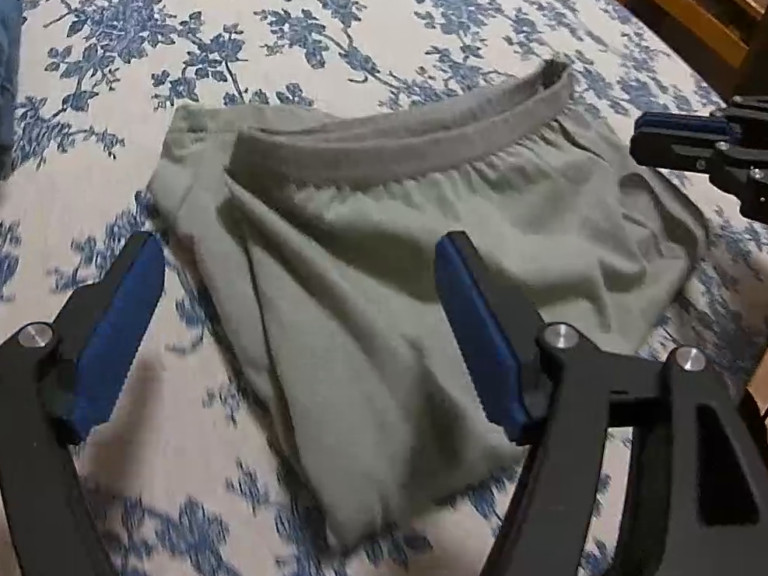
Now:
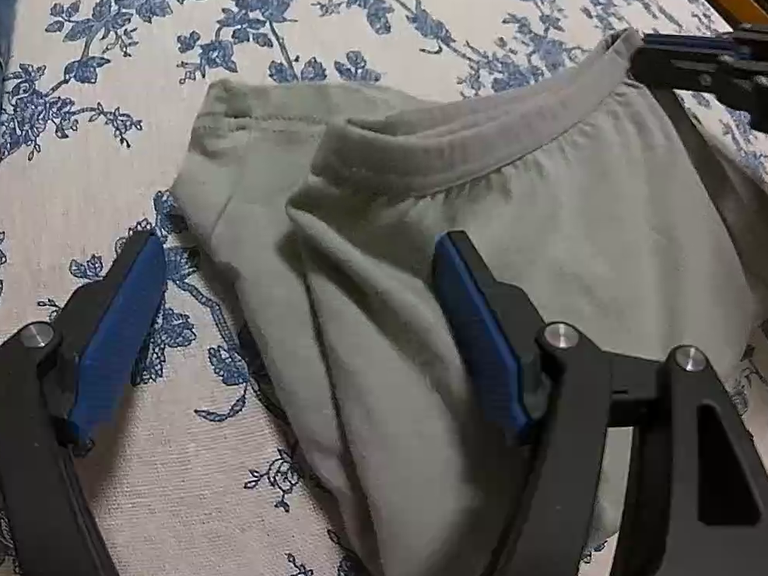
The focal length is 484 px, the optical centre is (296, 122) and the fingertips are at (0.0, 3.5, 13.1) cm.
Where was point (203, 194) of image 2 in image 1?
[170, 187]
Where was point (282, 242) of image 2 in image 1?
[228, 220]
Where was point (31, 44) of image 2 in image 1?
[33, 80]
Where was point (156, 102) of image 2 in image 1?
[136, 125]
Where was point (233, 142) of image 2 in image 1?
[192, 150]
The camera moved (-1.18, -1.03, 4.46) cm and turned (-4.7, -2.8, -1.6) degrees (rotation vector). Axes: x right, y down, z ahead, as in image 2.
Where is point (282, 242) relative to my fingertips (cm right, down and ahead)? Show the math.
Same point in image 1: (228, 220)
Lens distortion: small
With the camera's turn undone = (228, 220) rotated by (4.7, 2.8, 1.6) degrees = (251, 177)
Shift in y = 177 - 242 = -65 px
Pixels from centre = 177 - 122 = 55 px
Depth = (focal length * move down - pixels from centre * move ahead) / shift = (484 * (-1.03) - 55 * 4.46) / (-65) = (-498.52 - 245.3) / (-65) = -743.82 / (-65) = 11.4 cm
Right of the camera = (x - centre x) * depth / focal length = (282 - 296) * 11.4 / 484 = -0.3 cm
Down from the camera = (y - centre y) * depth / focal length = (242 - 122) * 11.4 / 484 = 2.8 cm
From the fingertips = (right, down, depth) - fingertips = (-0.3, 2.8, 11.4) - (0.0, 3.5, 13.1) = (-0.3, -0.7, -1.7) cm
Between the fingers? maybe
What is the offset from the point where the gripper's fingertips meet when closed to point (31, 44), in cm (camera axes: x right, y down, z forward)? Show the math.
Same point in image 1: (33, 80)
Lens distortion: too large to triangulate
Estimated depth ≈ 16.8 cm
Right of the camera ≈ -10.4 cm
Down from the camera ≈ -3.1 cm
From the fingertips = (right, down, depth) - fingertips = (-10.4, -3.1, 16.8) - (0.0, 3.5, 13.1) = (-10.4, -6.6, 3.7) cm
Between the fingers? no
